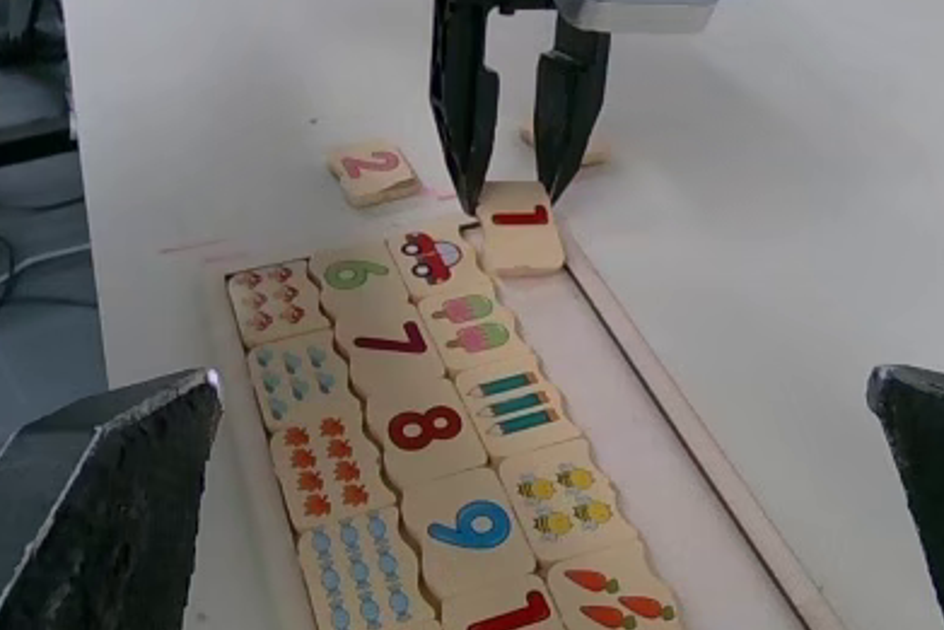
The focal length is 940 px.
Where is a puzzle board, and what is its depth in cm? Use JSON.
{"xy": [653, 561], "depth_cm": 24.2}
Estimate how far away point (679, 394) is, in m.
0.283
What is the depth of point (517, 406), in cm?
27.7
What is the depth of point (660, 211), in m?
0.349
